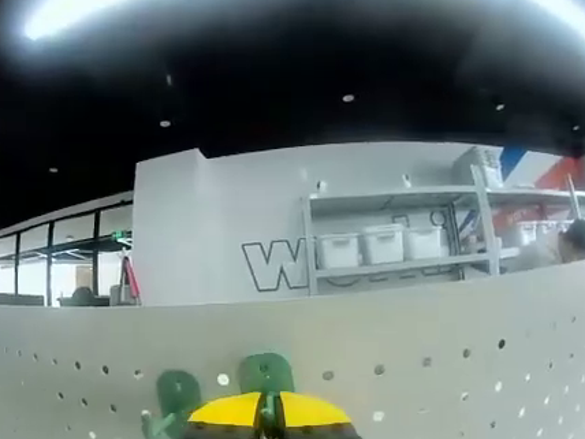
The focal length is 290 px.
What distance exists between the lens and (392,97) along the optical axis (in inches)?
94.31

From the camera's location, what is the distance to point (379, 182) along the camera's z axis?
2779mm

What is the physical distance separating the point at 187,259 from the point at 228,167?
103.5 centimetres

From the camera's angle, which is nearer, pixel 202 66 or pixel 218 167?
pixel 202 66

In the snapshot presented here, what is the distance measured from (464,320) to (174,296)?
267.1 cm

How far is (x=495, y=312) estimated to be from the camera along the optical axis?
0.126m

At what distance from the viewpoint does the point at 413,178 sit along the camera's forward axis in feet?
9.082

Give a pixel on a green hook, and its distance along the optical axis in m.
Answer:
(265, 371), 0.120 m

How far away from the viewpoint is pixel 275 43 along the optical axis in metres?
1.803

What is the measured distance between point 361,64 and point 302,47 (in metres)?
0.502

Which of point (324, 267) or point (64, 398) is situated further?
point (324, 267)

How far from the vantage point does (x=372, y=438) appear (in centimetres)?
11.3

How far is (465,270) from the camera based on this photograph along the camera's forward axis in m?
2.397

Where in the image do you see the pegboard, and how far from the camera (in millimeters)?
[466,374], 118 millimeters

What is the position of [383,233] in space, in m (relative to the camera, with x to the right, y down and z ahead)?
(0.655, 0.086, 2.015)

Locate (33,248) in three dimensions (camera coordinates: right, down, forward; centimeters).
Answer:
(-435.9, 31.3, 343.0)

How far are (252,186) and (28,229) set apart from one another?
13.975 ft

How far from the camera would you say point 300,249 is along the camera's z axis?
267.8 cm

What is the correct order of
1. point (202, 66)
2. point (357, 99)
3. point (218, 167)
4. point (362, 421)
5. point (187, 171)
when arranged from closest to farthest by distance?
point (362, 421)
point (202, 66)
point (357, 99)
point (187, 171)
point (218, 167)
